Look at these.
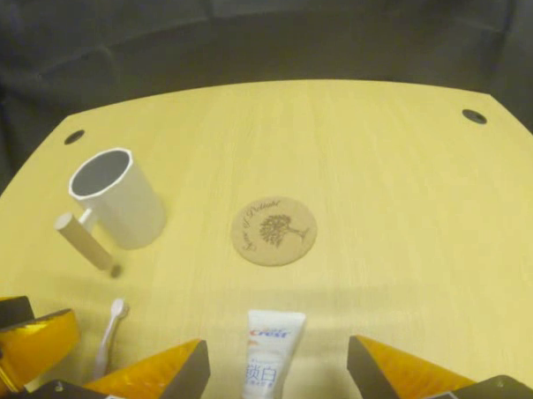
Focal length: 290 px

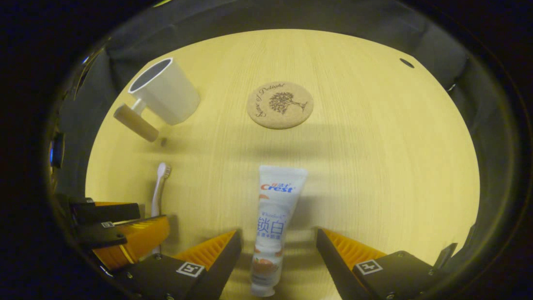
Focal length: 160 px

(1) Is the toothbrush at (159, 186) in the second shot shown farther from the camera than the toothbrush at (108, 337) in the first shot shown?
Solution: no
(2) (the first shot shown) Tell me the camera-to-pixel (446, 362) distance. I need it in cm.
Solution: around 17.2 cm
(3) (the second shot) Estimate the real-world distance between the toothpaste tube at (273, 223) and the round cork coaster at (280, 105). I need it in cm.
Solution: around 15.9 cm
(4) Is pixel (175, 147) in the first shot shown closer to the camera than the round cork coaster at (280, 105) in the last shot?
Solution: no
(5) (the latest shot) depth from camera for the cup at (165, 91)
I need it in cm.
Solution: around 15.0 cm
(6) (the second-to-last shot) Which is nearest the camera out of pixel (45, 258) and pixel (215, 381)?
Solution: pixel (215, 381)
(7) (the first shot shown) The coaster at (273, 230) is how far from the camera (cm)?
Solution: around 29.6 cm
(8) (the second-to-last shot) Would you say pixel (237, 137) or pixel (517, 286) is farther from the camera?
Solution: pixel (237, 137)
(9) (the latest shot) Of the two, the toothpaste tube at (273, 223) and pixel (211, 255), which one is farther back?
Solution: the toothpaste tube at (273, 223)
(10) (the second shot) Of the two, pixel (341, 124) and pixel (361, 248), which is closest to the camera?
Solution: pixel (361, 248)
